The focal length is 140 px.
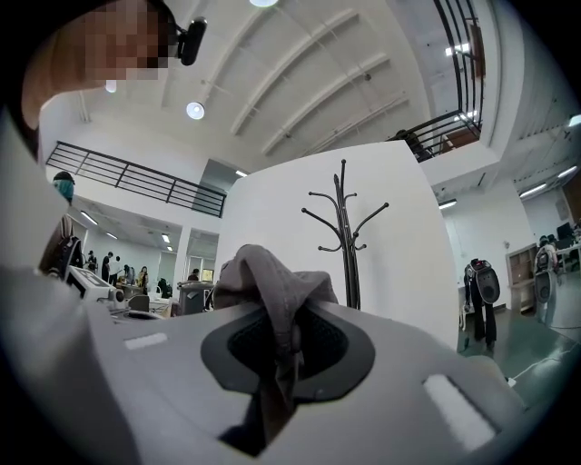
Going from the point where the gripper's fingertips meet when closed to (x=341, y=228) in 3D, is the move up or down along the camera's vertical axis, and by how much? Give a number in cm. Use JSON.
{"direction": "up", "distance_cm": 6.4}

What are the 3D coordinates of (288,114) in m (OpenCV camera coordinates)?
(-0.126, -4.177, 4.059)

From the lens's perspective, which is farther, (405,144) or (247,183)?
(247,183)

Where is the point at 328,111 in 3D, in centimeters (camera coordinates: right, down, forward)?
(126.7, -416.4, 378.1)

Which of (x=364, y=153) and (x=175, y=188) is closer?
(x=364, y=153)

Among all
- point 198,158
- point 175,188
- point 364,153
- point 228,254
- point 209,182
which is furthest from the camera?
point 209,182

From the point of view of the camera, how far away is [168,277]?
5.90 meters

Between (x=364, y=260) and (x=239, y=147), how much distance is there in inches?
246.04

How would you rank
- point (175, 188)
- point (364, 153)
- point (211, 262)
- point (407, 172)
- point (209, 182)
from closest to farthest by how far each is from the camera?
point (407, 172), point (364, 153), point (175, 188), point (209, 182), point (211, 262)

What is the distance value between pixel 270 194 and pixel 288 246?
2.897 ft

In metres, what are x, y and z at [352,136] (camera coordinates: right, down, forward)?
(2.369, -3.666, 4.451)

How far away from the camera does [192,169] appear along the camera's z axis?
372.3 cm

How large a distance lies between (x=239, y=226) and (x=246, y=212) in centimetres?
32.7

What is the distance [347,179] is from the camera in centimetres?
98.6

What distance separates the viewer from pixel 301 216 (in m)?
1.27

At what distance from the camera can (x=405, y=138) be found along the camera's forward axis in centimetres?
191.0

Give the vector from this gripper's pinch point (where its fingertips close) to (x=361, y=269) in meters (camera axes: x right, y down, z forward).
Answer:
(0.433, 0.181, 0.658)

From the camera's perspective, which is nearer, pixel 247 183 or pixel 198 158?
pixel 247 183

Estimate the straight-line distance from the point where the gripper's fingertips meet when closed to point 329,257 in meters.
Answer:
0.90

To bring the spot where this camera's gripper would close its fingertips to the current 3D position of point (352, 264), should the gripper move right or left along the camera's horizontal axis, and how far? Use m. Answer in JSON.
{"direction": "right", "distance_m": 0.259}

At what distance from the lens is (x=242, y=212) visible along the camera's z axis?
2.50 metres

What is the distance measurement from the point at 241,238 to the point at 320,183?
167.4cm

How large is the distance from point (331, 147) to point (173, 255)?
389.84 inches

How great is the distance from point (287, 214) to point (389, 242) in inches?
39.42

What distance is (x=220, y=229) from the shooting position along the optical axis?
3.70 m

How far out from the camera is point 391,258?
64.9cm

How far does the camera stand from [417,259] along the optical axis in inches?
21.64
